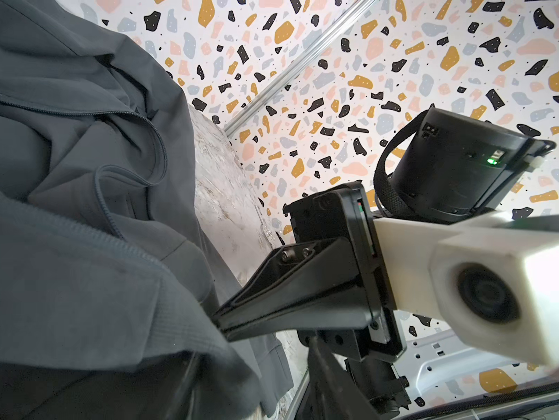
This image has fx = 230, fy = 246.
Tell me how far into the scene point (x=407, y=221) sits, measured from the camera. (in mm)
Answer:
About 128 mm.
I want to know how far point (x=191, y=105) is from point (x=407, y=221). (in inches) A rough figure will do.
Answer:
The distance is about 29 in.
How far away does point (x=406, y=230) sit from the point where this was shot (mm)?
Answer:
That's 125 mm.
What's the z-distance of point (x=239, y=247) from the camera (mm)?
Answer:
Looks like 481 mm.
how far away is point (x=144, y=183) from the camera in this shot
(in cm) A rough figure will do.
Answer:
Somewhere near 24 cm.
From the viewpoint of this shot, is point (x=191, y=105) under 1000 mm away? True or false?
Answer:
True.
